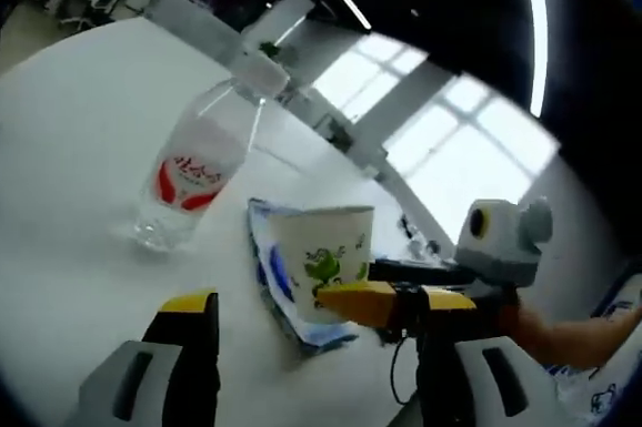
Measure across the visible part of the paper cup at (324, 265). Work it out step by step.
Actual size: about 5.7 cm
Endpoints: (284, 269), (368, 262)
Size in the image = sqrt((368 - 284)^2 + (269 - 262)^2) = 84 px
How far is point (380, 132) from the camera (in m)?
3.02
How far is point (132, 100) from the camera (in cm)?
26.4
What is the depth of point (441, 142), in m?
2.45
